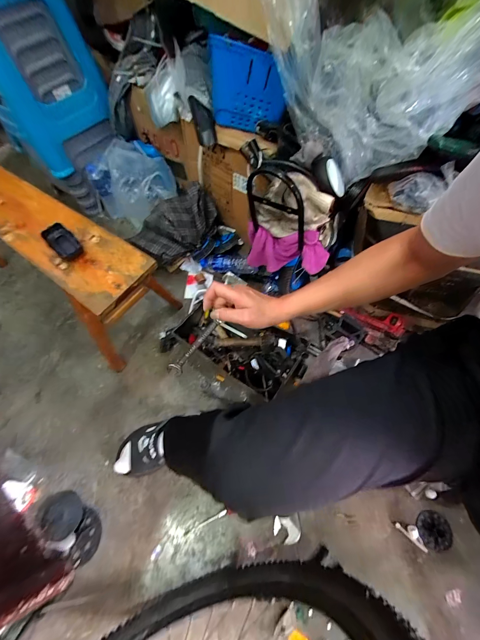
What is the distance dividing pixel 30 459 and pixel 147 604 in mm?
482

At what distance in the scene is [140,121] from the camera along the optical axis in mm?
964

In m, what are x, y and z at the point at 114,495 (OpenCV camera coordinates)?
(-0.332, 0.463, 0.688)

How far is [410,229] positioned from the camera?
394mm

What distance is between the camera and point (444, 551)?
23.32 inches

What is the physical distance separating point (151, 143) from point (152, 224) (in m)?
0.395

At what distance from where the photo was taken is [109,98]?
948 millimetres

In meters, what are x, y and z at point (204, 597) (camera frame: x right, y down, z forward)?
(-0.073, 0.576, 0.542)

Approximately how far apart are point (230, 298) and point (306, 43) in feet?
1.870

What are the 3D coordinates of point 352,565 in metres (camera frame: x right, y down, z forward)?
(0.256, 0.558, 0.592)

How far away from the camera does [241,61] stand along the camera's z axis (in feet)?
1.950

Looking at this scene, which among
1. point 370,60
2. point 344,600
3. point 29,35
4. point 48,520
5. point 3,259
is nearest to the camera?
point 344,600

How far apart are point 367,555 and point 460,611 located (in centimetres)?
19.0

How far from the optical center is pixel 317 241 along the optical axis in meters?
0.594

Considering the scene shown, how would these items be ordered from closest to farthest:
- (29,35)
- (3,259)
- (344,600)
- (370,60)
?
(344,600), (370,60), (29,35), (3,259)

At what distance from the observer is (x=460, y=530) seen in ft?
1.995

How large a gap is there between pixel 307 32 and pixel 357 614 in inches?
39.91

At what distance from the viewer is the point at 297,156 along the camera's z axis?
63.4 cm

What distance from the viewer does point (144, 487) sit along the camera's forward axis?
691 millimetres

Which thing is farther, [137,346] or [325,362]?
[137,346]

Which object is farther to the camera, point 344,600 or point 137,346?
point 137,346

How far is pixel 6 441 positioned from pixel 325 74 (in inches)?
51.22

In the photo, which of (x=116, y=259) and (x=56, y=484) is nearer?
(x=116, y=259)
